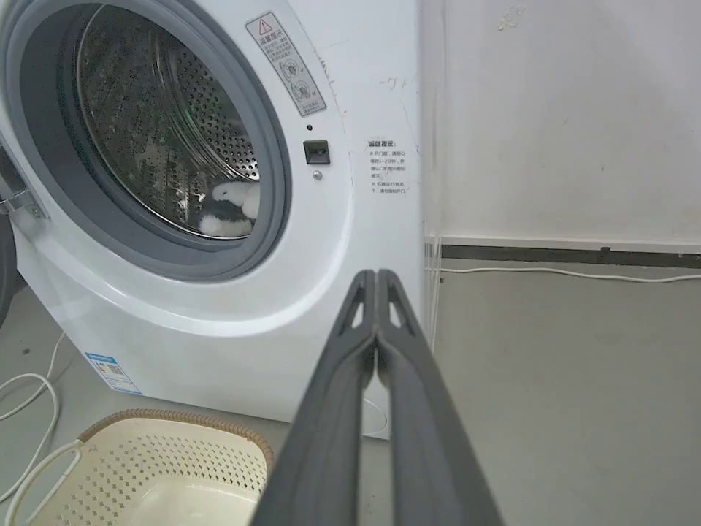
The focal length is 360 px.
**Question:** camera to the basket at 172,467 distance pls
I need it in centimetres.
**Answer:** around 56.3 centimeters

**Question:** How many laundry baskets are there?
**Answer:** There is one laundry basket.

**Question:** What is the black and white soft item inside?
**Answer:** The washing machine drum

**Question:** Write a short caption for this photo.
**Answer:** A gripper points toward an open front-loading washing machine in a plain room.

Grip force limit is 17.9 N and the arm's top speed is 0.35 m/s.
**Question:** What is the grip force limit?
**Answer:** 17.9 N

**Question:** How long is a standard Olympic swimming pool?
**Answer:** 50 metres

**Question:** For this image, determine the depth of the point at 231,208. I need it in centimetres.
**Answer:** around 57.8 centimeters

